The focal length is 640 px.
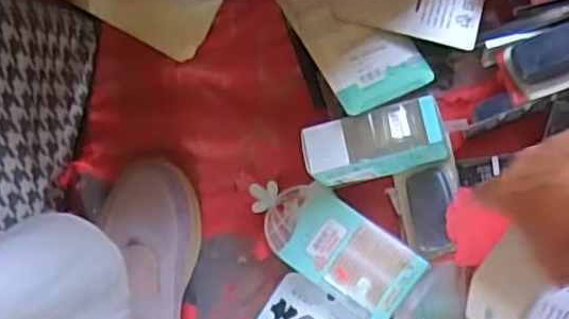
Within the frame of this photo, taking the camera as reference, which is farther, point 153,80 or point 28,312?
point 153,80

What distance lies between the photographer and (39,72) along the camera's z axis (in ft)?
1.82

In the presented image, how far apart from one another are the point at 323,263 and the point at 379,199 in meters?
0.07

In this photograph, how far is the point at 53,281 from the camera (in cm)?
42.2

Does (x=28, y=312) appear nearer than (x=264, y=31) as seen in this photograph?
Yes

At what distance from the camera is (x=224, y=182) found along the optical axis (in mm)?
602

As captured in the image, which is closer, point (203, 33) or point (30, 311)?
point (30, 311)

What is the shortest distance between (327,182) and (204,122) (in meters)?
0.14

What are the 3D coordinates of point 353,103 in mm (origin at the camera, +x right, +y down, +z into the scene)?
(54, -43, 497)

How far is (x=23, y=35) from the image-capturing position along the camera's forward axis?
528 millimetres

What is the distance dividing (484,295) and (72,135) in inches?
16.08

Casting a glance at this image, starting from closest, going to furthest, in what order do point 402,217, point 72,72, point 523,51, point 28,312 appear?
point 28,312
point 523,51
point 402,217
point 72,72

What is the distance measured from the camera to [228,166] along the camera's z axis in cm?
60.0

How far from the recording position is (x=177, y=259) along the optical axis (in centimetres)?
58.1

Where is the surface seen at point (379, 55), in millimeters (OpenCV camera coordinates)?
(76, -83, 511)

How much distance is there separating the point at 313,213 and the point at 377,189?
6.1 cm

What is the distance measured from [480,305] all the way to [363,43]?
22.5cm

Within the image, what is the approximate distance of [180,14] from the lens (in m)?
0.59

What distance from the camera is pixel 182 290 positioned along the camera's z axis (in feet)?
1.96

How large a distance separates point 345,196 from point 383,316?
0.361ft

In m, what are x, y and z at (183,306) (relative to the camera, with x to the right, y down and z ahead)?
(-0.093, 0.138, 0.610)

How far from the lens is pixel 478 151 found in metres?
0.53

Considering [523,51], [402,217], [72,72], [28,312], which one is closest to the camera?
[28,312]
